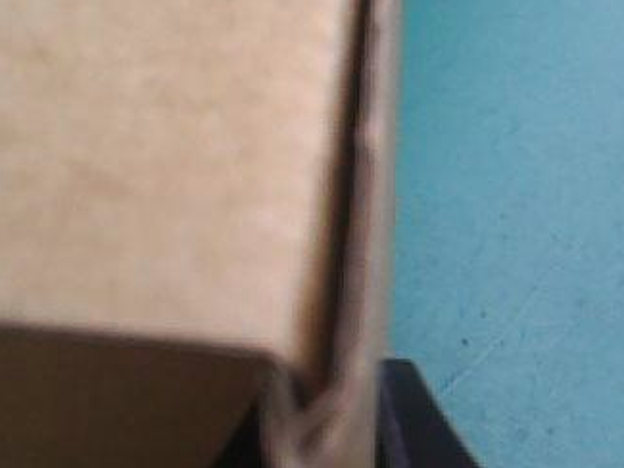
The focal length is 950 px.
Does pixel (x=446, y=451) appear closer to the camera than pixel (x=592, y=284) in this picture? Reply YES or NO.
YES

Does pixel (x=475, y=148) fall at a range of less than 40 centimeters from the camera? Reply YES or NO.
YES

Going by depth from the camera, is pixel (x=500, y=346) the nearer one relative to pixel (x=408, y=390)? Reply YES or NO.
NO

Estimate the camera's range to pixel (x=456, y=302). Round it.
26 centimeters

